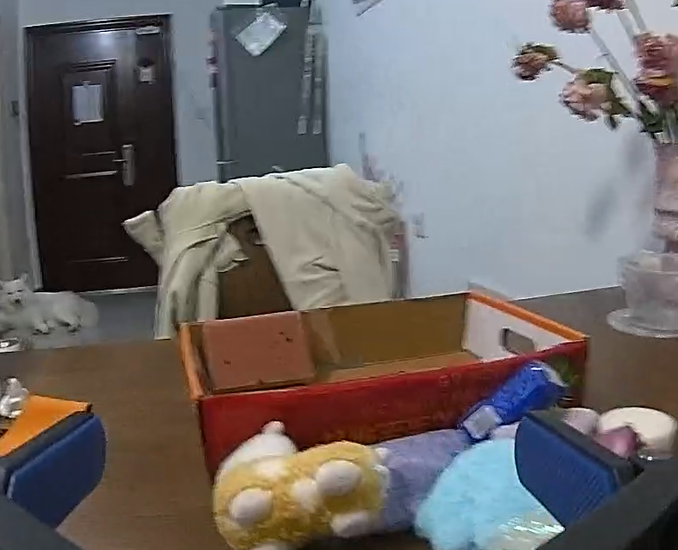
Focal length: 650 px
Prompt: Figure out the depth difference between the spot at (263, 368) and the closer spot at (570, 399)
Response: The spot at (263, 368) is farther by 10.2 cm.

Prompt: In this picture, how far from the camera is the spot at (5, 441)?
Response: Around 49.5 cm.

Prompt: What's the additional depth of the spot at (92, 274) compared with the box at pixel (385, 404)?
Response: Close to 418.2 cm.

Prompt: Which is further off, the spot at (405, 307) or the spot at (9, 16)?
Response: The spot at (9, 16) is the more distant one.

